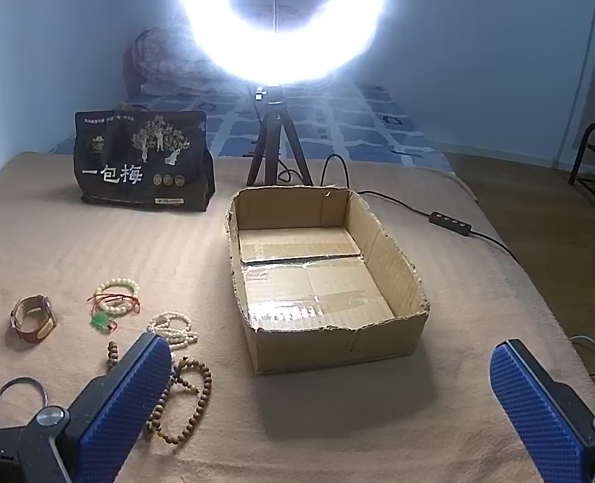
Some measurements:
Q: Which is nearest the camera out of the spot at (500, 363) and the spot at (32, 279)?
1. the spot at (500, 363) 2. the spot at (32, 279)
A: 1.
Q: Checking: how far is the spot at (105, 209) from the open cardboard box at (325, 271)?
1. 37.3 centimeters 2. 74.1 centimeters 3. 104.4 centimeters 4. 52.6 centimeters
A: 1.
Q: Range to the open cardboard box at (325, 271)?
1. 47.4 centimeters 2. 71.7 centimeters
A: 1.
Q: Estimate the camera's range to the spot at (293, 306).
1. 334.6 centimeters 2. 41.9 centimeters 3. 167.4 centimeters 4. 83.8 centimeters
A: 2.
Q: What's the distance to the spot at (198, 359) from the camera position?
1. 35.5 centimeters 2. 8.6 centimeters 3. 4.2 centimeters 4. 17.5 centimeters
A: 1.
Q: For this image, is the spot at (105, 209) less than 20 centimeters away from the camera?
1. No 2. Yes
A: 1.
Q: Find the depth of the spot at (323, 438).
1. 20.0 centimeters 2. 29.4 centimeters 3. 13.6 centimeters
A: 2.
